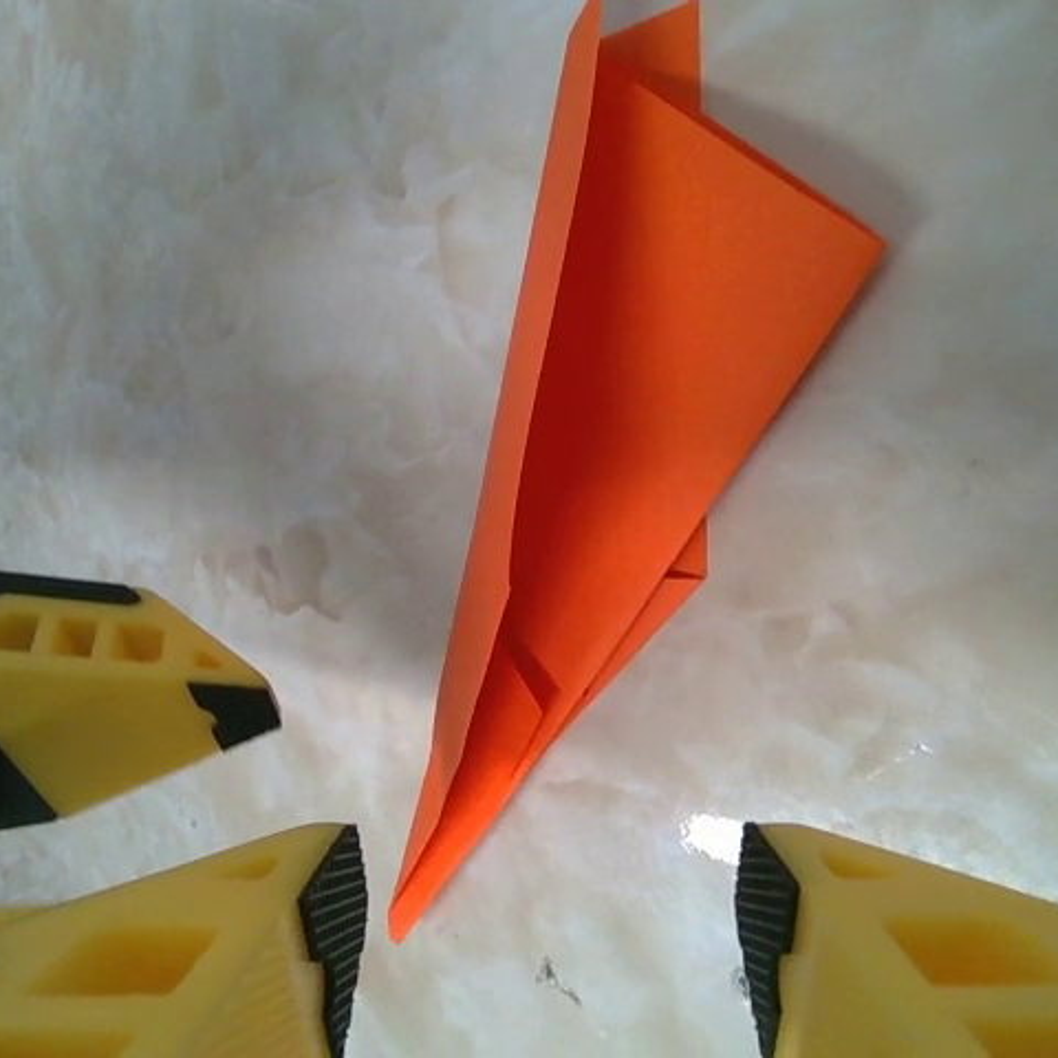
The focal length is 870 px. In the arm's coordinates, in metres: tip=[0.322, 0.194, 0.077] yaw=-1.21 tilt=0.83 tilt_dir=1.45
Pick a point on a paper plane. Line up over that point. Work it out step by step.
Paper plane: pixel (635, 419)
Where the gripper would land: (836, 723)
Error right in the picture ≈ -0.036 m
Error up in the picture ≈ 0.050 m
Picture right, in the arm's axes = (cos(yaw), sin(yaw)) = (cos(-1.21), sin(-1.21)) = (0.353, -0.936)
Picture up, in the arm's axes = (-sin(yaw), cos(yaw)) = (0.936, 0.353)
Move = error right · picture right + error up · picture up = -0.036 · (0.353, -0.936) + 0.050 · (0.936, 0.353) = (0.034, 0.051) m
Target = tip + move = (0.322, 0.194) + (0.034, 0.051) = (0.356, 0.245) m
Length of the move = √(0.034² + 0.051²) = 0.061 m
Lined up to begin with (within 0.02 m)? 0.061 ≥ 0.02, so no
